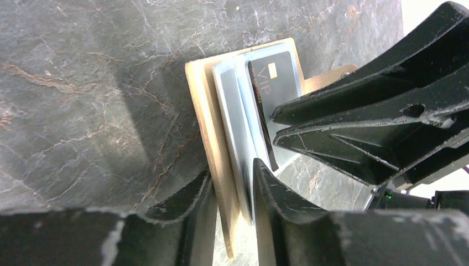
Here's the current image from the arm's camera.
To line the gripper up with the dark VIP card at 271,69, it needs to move 2.7 cm to the right.
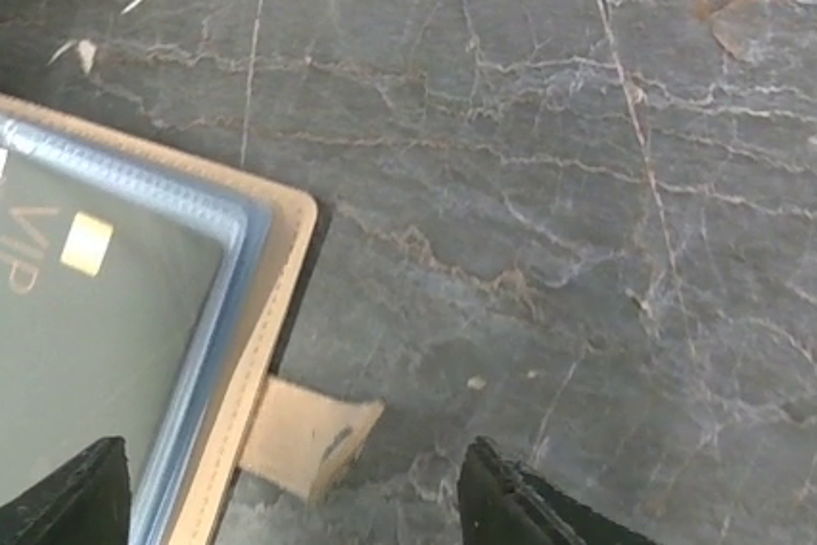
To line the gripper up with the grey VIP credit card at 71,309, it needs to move 4.9 cm to the left.
